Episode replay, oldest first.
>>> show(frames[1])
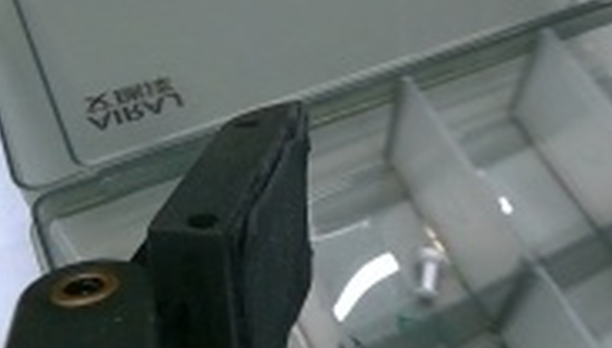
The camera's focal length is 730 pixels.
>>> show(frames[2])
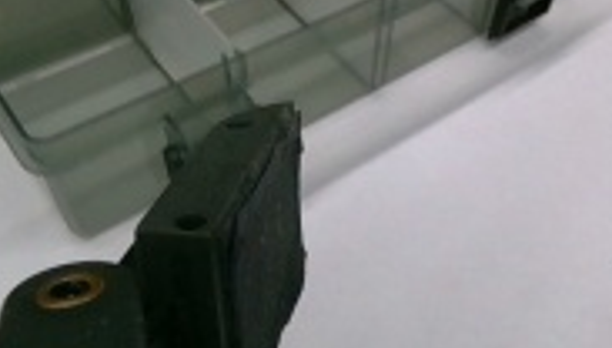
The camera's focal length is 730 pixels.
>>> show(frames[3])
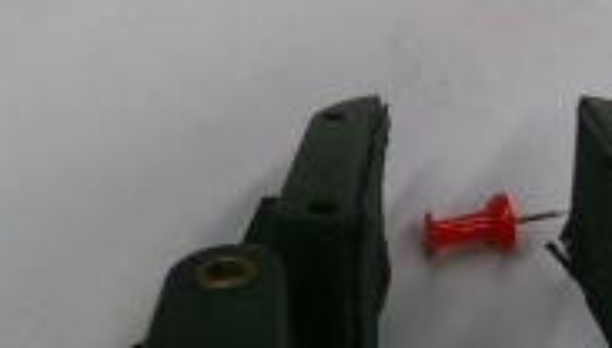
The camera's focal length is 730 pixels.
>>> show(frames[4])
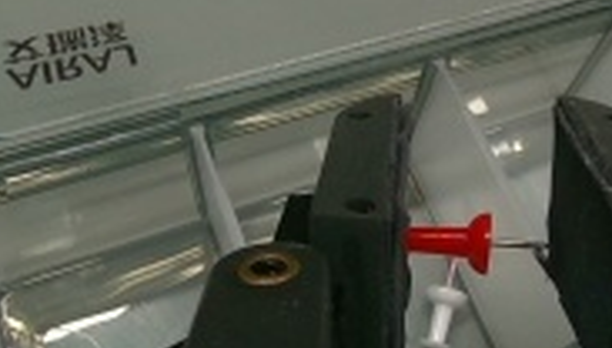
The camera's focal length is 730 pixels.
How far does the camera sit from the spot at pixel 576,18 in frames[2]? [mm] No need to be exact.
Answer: Roughly 253 mm.
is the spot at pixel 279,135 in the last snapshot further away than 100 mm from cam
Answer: Yes.
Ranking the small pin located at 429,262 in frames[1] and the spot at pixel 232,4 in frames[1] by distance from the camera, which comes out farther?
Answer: The spot at pixel 232,4 in frames[1], I'd say.
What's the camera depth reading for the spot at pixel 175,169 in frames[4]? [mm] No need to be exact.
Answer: 154 mm from the camera.
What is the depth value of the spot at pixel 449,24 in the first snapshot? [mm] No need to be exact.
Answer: About 250 mm.
